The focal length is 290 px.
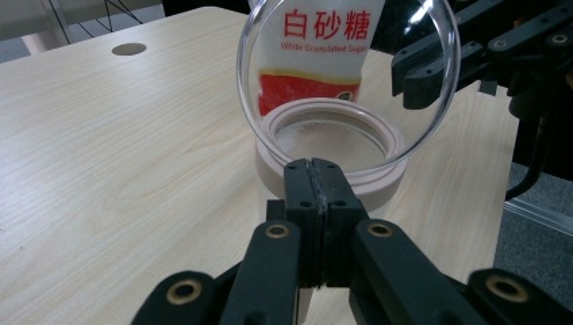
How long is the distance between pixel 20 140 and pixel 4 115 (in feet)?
0.175

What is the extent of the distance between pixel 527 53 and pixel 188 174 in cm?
25.1

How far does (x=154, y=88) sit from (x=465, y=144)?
360mm

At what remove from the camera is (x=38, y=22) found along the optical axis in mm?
1203

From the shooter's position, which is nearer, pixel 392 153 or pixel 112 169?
pixel 392 153

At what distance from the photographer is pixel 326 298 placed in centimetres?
18.4

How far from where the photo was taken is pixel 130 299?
177mm

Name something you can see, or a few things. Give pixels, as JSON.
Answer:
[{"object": "clear hinged lid", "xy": [347, 75]}]

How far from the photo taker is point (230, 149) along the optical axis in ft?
0.928

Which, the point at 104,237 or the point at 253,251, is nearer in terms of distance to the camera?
the point at 253,251

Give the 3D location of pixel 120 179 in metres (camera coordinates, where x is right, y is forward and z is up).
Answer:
(-0.140, 0.247, -0.014)

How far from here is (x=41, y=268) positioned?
188 mm

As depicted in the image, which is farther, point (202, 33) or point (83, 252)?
point (202, 33)

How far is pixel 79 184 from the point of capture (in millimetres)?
240

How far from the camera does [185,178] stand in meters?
0.253

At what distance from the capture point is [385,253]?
0.063 m

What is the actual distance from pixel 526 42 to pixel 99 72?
439 millimetres

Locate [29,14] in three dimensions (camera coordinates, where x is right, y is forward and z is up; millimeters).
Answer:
(-1029, 1167, 593)
